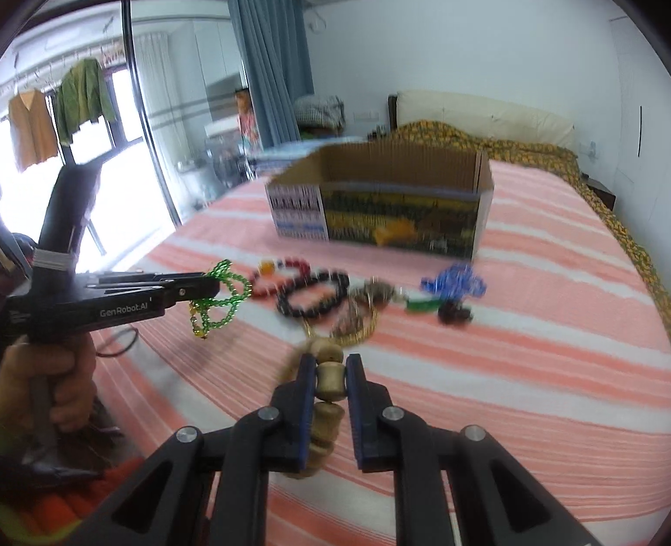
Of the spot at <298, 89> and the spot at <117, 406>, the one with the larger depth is the spot at <298, 89>.
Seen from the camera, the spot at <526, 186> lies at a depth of 0.49 m.
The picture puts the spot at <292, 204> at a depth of 0.35 m.
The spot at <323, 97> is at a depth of 2.24 m.
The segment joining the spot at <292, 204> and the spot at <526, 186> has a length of 0.54 m.
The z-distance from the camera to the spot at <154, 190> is 2.67 m.
